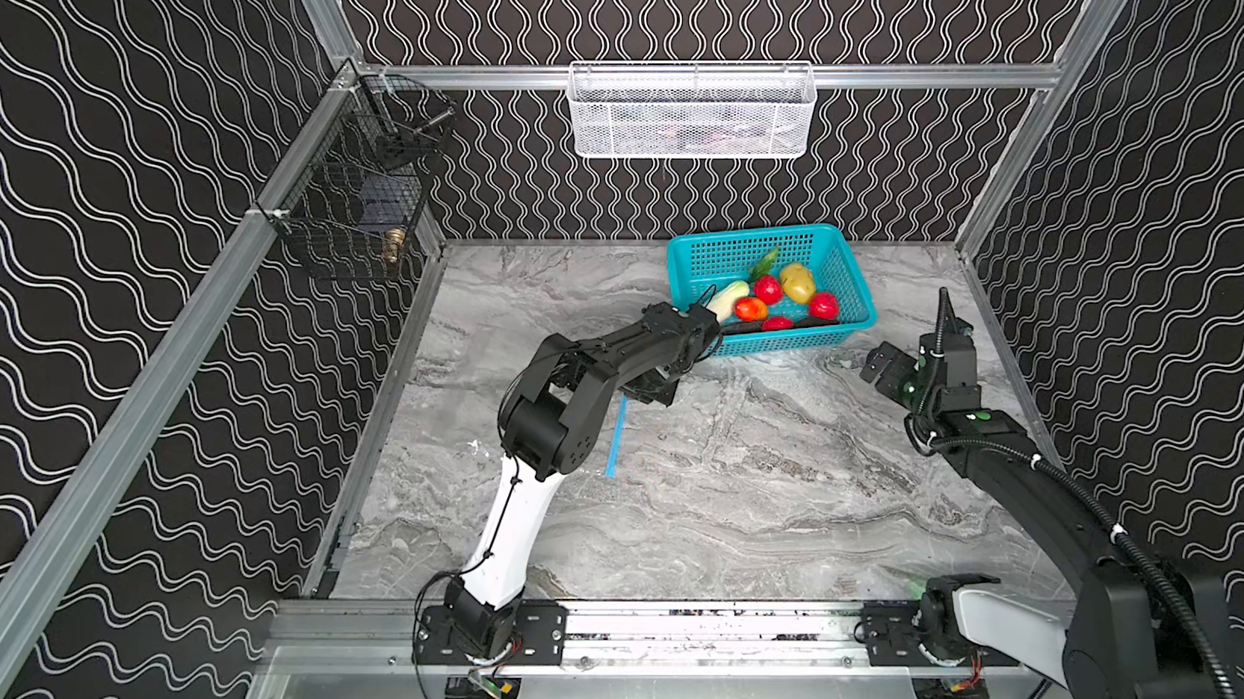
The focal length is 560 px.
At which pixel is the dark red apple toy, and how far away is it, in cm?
(769, 290), 108.3 cm
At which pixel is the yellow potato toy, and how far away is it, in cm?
(796, 282), 110.3 cm
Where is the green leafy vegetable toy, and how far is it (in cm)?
(762, 269), 111.6 cm
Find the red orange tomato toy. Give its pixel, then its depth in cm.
(748, 308), 104.9 cm
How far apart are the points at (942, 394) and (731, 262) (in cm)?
55.3
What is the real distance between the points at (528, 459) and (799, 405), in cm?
53.7
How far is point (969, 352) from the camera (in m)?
0.66
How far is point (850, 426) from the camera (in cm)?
96.0
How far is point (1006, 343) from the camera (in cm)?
112.7
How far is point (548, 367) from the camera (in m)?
0.60
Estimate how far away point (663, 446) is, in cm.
93.8
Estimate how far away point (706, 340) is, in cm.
86.9
